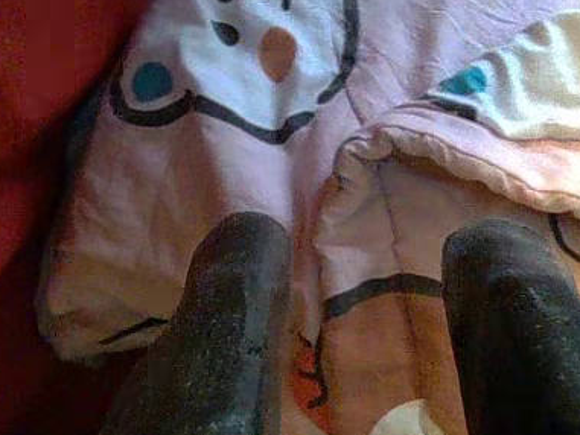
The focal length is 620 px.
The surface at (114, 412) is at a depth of 2.5 inches.
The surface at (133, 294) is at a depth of 15.2 inches.
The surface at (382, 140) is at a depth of 11.9 inches.
